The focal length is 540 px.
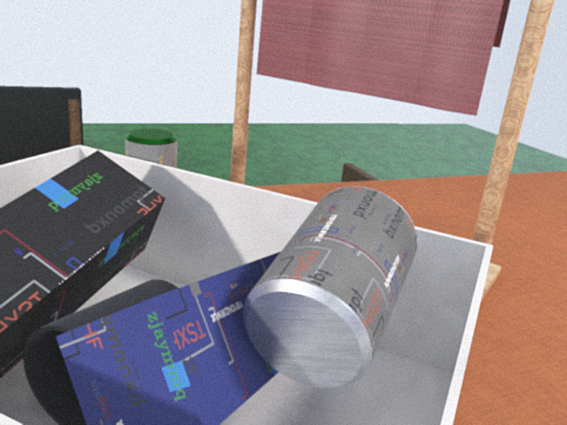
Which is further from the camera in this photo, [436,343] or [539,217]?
[539,217]

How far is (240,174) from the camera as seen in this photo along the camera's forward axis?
2.328 feet

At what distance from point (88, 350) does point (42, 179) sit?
0.944 ft

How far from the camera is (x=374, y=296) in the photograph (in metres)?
0.283

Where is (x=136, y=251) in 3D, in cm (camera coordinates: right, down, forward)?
(-13.0, 3.4, 48.2)

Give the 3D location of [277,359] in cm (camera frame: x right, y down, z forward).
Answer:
(-0.3, 8.2, 30.2)

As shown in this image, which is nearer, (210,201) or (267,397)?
(267,397)

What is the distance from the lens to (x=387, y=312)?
0.295 metres

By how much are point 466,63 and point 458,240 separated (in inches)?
7.52

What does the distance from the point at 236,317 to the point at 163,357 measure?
0.061 metres

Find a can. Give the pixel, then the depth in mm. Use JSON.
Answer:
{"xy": [333, 289], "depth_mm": 268}

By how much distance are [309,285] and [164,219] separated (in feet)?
0.945

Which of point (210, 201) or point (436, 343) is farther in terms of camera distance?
point (210, 201)

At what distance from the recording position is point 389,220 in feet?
1.070

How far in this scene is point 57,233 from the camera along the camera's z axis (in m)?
0.390

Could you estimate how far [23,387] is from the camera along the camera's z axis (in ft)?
1.264

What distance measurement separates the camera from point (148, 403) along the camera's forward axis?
0.850 ft

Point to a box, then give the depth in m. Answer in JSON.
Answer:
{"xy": [171, 355], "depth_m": 0.252}

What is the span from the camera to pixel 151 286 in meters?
0.395
